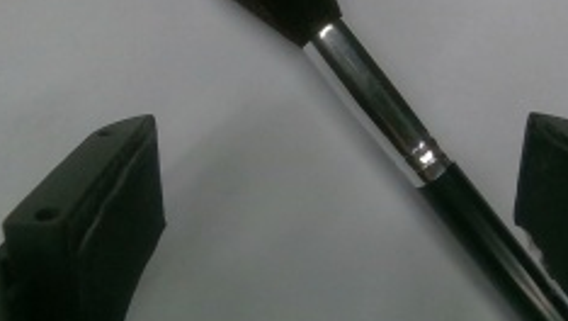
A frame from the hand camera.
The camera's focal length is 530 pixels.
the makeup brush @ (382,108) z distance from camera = 12.9 cm
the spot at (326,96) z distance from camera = 13.6 cm
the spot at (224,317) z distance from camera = 12.8 cm
